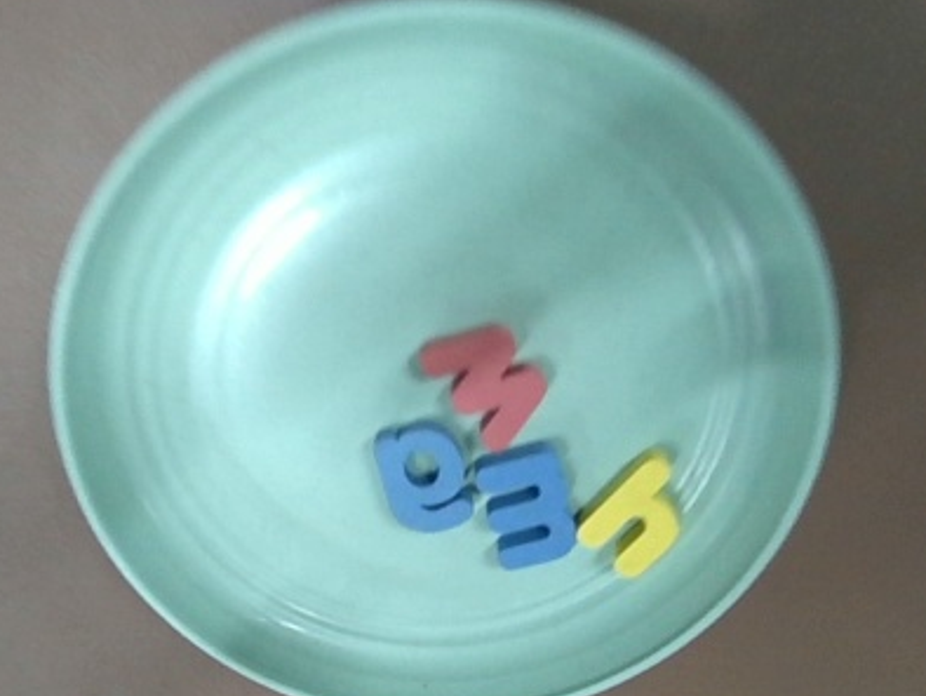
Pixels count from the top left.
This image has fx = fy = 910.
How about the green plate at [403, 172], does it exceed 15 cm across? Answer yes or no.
Yes.
